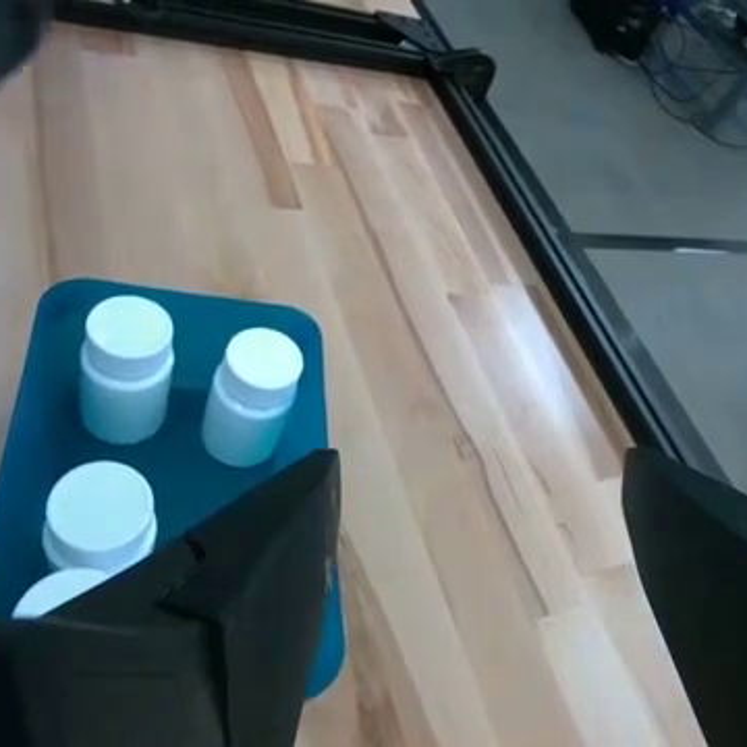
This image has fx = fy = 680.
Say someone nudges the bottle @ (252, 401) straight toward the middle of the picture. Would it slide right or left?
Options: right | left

right

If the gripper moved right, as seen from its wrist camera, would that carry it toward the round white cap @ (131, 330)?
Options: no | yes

no

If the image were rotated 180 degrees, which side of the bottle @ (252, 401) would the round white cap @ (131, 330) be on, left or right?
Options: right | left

right

